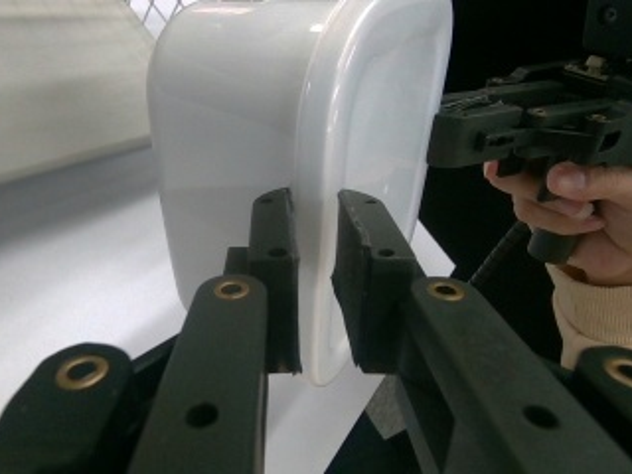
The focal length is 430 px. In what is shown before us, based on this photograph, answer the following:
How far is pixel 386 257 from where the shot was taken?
0.271 feet

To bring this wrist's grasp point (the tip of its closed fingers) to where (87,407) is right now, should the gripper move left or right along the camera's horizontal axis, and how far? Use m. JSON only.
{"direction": "left", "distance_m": 0.025}

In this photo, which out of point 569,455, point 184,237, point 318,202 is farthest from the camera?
point 184,237

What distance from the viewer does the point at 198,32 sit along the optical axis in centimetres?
14.0

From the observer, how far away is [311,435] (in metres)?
0.332

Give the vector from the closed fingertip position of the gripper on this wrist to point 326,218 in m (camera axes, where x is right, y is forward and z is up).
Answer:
(0.006, 0.018, 0.001)

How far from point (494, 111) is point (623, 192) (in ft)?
0.241

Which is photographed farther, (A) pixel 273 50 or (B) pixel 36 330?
(B) pixel 36 330

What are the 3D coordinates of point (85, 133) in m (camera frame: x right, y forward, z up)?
(-0.175, 0.313, 0.079)

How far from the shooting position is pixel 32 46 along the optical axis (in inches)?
12.56

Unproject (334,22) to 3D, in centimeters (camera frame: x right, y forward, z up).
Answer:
(0.5, 11.4, 5.7)

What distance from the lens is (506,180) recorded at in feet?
0.766

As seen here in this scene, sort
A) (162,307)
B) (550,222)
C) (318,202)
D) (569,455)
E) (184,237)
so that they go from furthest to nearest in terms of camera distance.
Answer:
(162,307) → (550,222) → (184,237) → (318,202) → (569,455)

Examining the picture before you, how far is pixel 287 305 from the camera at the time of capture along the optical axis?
8.3 cm

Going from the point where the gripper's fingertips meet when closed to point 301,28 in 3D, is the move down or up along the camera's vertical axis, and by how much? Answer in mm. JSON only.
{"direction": "up", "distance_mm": 56}

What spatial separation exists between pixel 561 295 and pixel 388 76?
212 millimetres

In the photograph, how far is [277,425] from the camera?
317mm

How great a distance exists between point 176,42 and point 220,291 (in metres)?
0.110

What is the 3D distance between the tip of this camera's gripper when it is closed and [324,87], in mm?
34

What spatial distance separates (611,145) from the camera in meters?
0.181

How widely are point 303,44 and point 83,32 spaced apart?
1.100 ft

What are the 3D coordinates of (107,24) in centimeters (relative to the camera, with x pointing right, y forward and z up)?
(-19.3, 38.2, 19.7)

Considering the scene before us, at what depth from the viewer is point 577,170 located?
0.194 meters

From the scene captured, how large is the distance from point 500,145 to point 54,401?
0.190 m

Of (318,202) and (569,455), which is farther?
(318,202)

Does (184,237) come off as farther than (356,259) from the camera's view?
Yes

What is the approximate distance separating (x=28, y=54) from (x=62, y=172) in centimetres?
10.0
